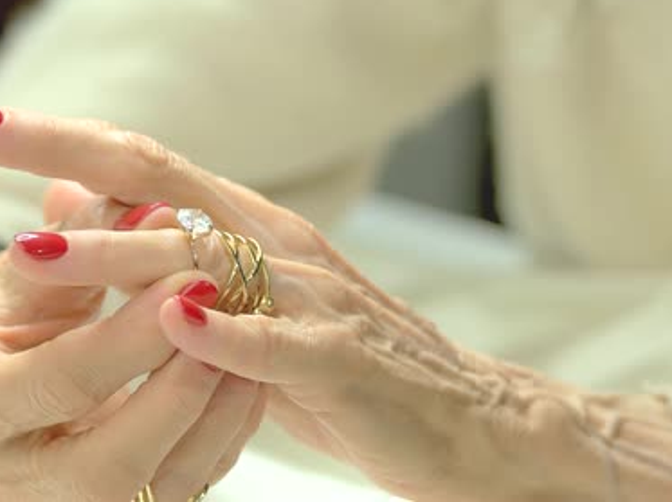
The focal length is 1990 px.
How far does the camera sit from the spot at (x=123, y=153)? Close to 50.1 centimeters.
In this picture, how far from the camera is the gold ring at pixel (x=245, y=277)? I'd estimate 49.5 centimeters.
What distance is the spot at (x=352, y=362) from the camera at? About 50.2 centimeters.
